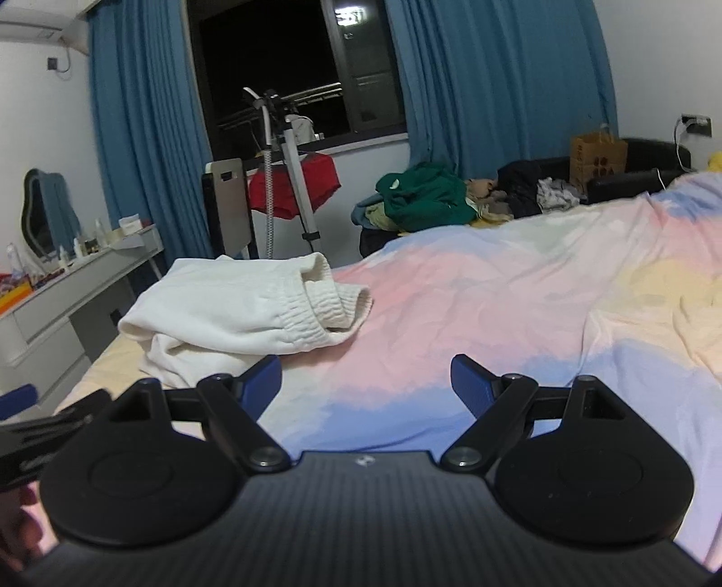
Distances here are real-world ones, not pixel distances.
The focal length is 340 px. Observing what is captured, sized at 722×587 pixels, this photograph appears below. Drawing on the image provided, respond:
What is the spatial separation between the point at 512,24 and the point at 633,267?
172.6 centimetres

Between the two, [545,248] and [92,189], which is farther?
[92,189]

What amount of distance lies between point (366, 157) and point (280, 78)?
787 mm

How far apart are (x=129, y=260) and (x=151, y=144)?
0.730 m

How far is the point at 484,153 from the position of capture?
169.0cm

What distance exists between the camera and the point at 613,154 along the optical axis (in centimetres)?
135.7

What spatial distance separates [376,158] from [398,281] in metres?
1.371

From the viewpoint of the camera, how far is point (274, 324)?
1.346 ft

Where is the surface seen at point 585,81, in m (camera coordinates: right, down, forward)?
(1.328, -1.215, 1.439)

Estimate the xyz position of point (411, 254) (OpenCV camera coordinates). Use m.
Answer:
(0.084, -0.052, 0.624)

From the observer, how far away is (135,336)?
1.308 ft

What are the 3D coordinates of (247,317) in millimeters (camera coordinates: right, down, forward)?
(-152, 44, 411)

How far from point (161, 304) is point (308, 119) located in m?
2.109

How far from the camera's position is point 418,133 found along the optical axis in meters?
1.627

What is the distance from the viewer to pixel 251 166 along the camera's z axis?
71.21 inches

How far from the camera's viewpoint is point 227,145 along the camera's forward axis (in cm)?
199.8

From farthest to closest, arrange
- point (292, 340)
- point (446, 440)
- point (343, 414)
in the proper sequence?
point (292, 340) → point (343, 414) → point (446, 440)

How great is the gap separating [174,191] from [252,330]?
1.757 metres

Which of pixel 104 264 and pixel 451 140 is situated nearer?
pixel 104 264

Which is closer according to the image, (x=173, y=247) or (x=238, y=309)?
(x=238, y=309)

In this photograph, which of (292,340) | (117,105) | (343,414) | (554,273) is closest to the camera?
(343,414)

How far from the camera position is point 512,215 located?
4.345ft

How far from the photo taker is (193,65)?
1.574m
